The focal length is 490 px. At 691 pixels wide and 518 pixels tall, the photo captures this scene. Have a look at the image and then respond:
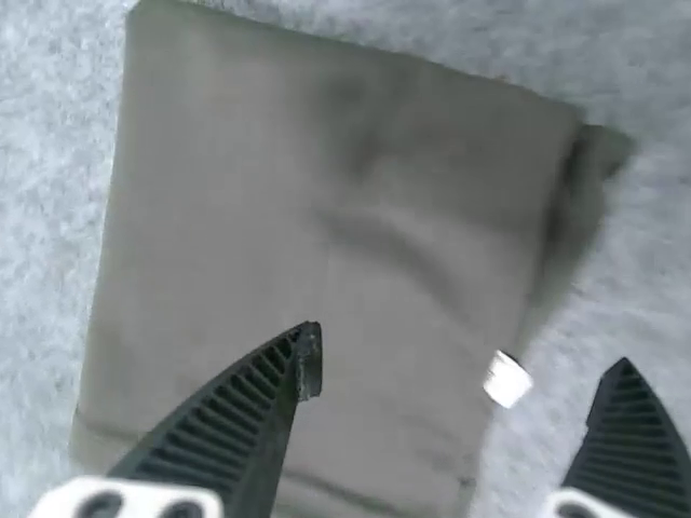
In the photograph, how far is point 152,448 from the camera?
8.4 centimetres

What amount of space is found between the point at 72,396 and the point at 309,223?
144 mm

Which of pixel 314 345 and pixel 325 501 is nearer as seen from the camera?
pixel 314 345

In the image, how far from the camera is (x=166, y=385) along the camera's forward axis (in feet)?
0.695

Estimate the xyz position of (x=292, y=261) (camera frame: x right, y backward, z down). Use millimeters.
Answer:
(-24, -185, 1)

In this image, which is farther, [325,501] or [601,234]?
[325,501]

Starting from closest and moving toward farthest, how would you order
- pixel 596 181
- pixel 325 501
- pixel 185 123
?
pixel 596 181 → pixel 185 123 → pixel 325 501

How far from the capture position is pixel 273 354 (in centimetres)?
11.7

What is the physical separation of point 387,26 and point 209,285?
0.379 feet

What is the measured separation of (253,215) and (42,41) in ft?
0.338

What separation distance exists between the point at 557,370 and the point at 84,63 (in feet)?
0.679

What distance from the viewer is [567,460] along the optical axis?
183 mm

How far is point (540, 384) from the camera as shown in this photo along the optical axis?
178 mm

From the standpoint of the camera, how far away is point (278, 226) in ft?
0.598

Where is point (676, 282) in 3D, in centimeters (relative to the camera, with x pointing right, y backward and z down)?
(10.5, -16.0, 0.7)

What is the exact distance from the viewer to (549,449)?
0.602ft

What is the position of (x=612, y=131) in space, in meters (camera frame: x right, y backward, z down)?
(0.080, -0.153, -0.040)

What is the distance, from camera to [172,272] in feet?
0.646

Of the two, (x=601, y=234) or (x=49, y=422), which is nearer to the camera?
(x=601, y=234)

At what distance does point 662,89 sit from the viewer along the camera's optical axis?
0.147m

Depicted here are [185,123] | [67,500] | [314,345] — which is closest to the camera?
[67,500]

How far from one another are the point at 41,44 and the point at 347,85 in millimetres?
120

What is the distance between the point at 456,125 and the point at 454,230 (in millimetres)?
35
